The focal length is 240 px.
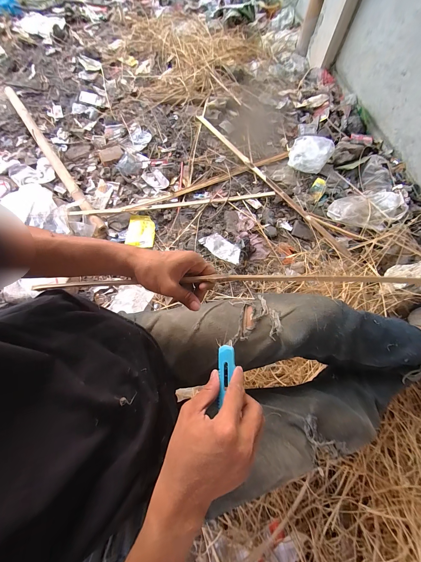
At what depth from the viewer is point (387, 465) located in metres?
0.548

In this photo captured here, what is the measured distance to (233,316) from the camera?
0.438 meters

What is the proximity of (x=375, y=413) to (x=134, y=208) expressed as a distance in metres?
0.911

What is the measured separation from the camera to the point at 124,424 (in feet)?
1.063

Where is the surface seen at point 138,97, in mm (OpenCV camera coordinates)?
(-329, -845, 1081)

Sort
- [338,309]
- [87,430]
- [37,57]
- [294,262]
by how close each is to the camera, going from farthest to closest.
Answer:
[37,57]
[294,262]
[338,309]
[87,430]

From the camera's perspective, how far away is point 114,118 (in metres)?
1.049

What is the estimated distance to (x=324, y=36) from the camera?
3.584 ft

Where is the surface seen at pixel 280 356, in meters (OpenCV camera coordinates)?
(0.131, 0.142, 0.440)

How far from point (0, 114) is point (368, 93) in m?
1.583

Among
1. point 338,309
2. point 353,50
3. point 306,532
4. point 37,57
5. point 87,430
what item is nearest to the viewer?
point 87,430

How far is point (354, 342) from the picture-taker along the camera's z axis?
0.459 m

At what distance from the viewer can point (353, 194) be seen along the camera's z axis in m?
0.929

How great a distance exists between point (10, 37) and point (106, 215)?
1.151 meters

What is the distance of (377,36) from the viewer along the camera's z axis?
90.5 centimetres

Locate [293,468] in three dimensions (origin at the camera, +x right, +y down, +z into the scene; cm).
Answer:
(13.6, 30.5, 38.3)

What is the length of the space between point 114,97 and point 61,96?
0.778 ft

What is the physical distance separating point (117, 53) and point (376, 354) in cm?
162.9

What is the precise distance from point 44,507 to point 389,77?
4.678ft

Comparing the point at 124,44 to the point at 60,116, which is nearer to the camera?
the point at 60,116

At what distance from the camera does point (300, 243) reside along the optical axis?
83.5 centimetres

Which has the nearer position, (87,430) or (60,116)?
(87,430)

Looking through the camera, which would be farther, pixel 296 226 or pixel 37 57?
pixel 37 57
